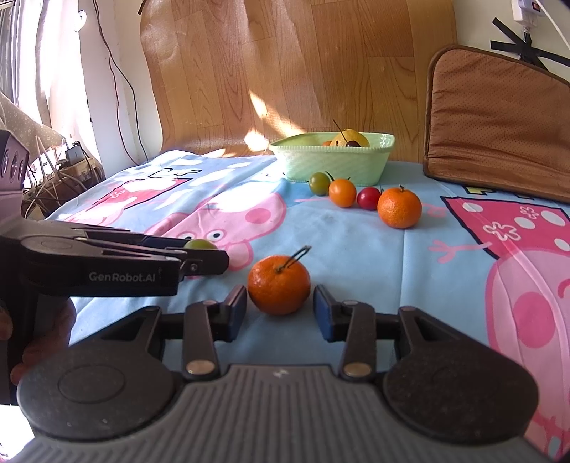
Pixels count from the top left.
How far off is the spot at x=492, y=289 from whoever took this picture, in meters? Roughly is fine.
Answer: 0.14
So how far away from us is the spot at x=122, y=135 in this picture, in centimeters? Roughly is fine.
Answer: 73
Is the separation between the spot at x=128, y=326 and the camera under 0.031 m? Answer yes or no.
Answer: no
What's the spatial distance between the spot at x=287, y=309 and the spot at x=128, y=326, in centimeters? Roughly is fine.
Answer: 9
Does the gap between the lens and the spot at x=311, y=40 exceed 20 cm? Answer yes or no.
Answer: yes
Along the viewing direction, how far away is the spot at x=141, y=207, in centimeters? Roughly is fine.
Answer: 37
